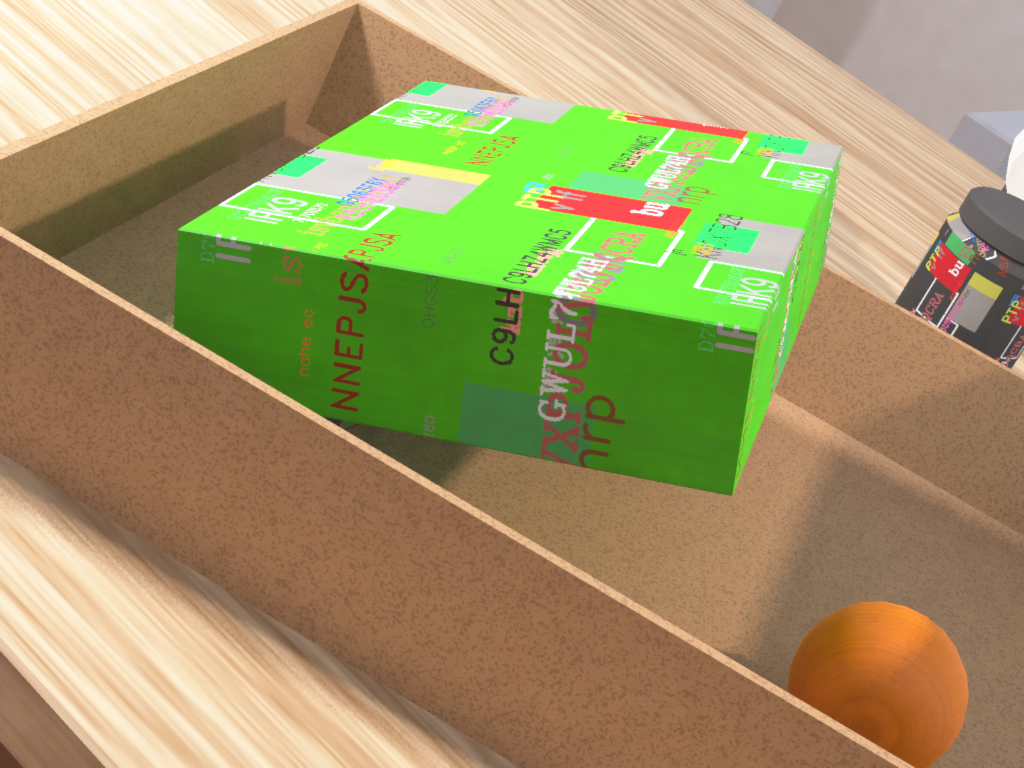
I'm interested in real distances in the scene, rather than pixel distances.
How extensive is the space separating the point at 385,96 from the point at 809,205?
0.308 meters

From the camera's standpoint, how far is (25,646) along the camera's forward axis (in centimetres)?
61.4

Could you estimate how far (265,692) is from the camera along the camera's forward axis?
646 mm

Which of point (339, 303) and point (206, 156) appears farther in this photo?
point (206, 156)

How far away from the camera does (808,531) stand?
35.70 inches

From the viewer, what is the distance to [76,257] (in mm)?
824

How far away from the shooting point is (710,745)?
2.122 feet

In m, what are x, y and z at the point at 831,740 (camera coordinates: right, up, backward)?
(0.102, -0.114, -0.633)

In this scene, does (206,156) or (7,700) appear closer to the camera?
(7,700)

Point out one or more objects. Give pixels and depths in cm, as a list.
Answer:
- box (524, 279): 66.4 cm

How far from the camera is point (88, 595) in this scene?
2.127ft

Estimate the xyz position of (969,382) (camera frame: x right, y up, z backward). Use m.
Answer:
(0.228, 0.001, -0.990)

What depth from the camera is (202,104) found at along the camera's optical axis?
0.879m

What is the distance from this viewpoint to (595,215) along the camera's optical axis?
2.461ft

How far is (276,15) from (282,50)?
0.241m

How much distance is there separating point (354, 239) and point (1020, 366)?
65.7 cm

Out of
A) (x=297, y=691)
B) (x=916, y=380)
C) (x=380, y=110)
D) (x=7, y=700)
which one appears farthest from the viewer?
(x=916, y=380)
